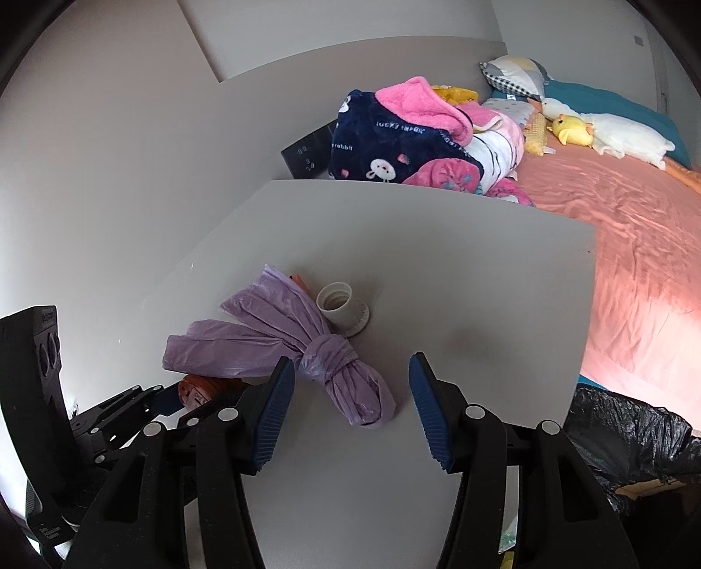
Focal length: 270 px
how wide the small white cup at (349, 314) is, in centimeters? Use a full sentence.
The small white cup at (349, 314) has a width of 2.3 cm.
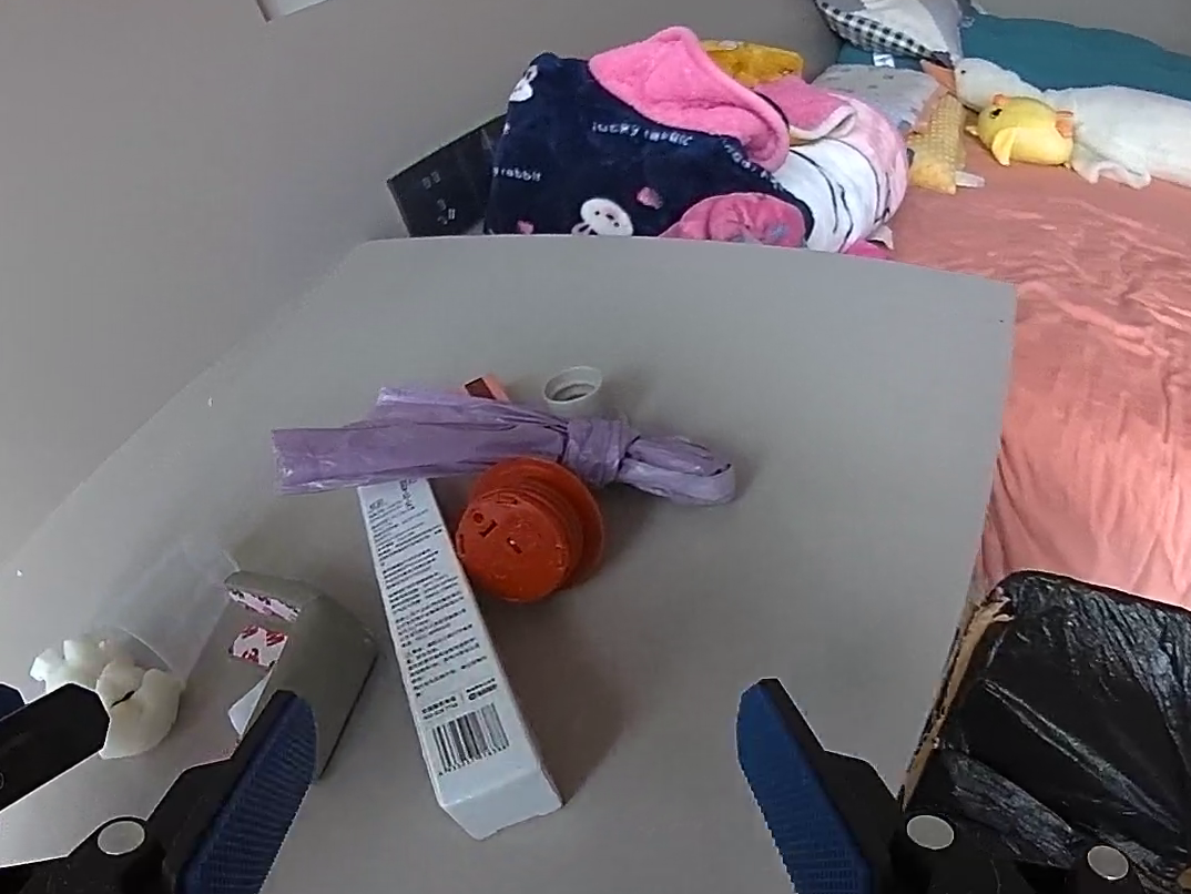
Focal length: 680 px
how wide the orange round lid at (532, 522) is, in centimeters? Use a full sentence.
The orange round lid at (532, 522) has a width of 4.4 cm.
